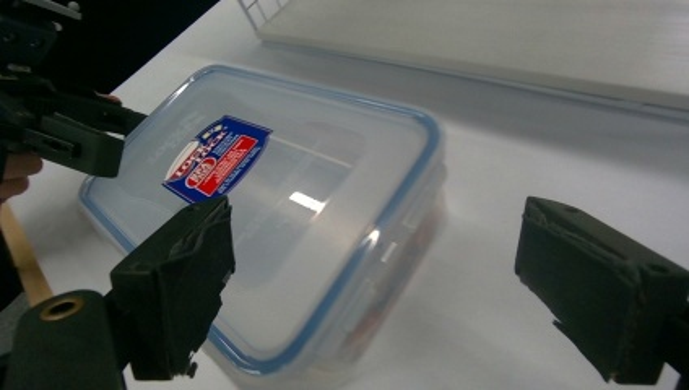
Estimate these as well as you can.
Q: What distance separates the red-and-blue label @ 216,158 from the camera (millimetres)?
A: 193mm, roughly.
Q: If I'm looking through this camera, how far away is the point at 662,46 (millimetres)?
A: 201mm.
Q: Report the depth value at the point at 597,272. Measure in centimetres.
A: Its depth is about 6.9cm.
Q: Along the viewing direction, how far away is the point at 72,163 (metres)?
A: The point at 72,163 sits about 0.193m away.
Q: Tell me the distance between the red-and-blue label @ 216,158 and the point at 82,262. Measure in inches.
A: That's roughly 7.2in.
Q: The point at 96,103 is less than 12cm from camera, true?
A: no
